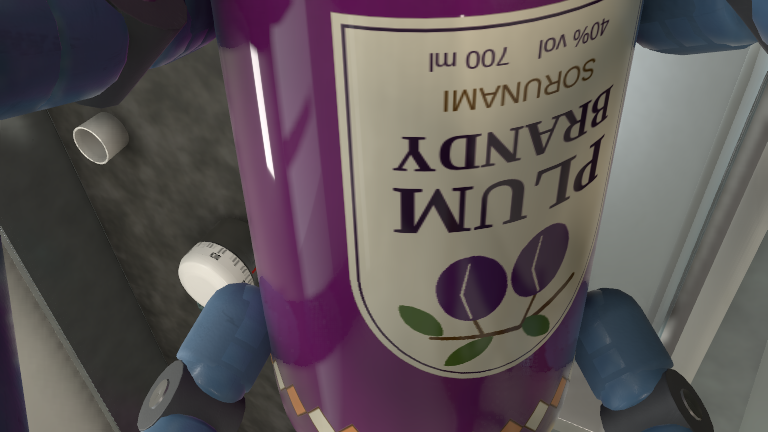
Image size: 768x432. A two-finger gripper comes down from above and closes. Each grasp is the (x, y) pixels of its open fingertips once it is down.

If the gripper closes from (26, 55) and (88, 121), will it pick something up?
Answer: No

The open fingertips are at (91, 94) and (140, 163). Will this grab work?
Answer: Yes

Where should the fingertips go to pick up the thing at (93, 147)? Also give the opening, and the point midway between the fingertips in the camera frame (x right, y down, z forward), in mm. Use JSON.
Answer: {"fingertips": [[84, 104], [131, 159]], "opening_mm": 58, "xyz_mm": [-232, -70, 609]}

